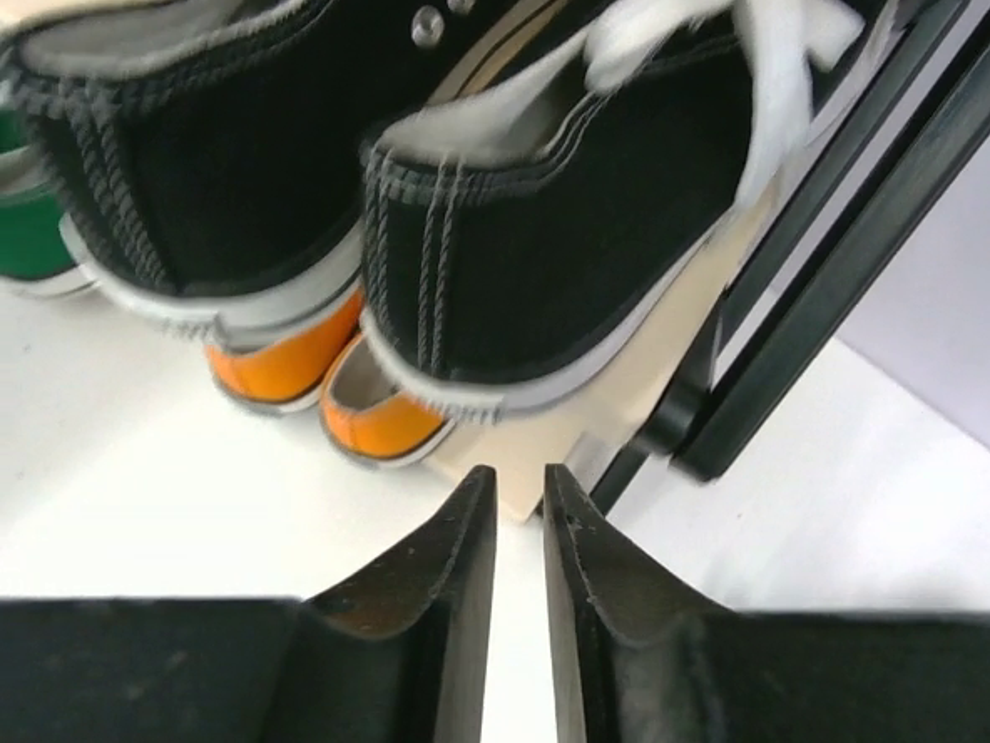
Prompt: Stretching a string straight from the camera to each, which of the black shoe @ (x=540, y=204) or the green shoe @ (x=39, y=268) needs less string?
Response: the black shoe

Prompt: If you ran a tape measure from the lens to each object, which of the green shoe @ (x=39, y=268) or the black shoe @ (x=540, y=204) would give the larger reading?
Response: the green shoe

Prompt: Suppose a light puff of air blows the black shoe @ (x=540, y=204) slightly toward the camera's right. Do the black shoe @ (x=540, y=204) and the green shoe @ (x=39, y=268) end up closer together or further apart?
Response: further apart

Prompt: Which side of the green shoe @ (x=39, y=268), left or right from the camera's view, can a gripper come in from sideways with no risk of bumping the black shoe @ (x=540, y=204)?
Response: left

